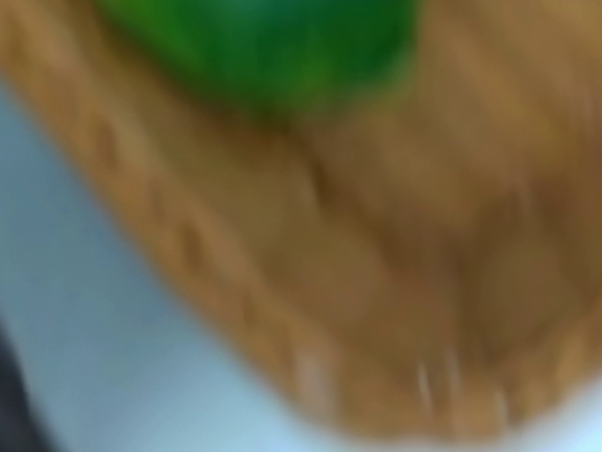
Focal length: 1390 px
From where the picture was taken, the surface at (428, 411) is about 24.5 cm away.
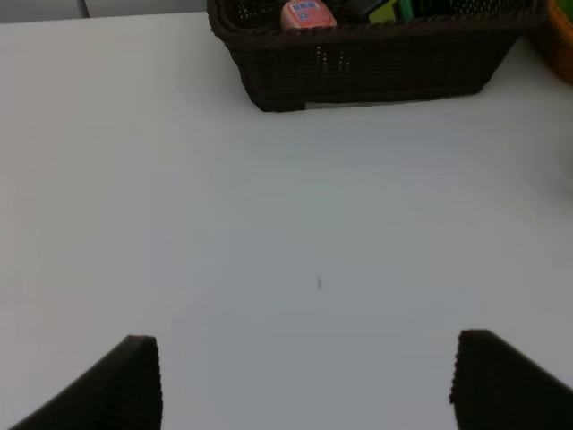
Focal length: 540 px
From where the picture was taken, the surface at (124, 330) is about 41.0 cm away.
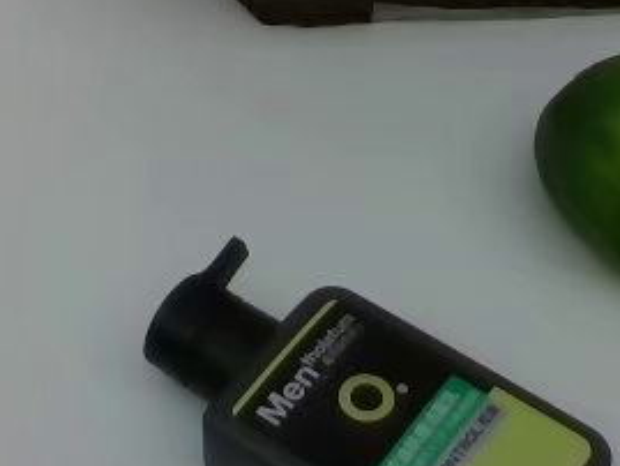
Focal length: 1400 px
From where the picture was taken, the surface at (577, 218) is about 47.2 cm away.
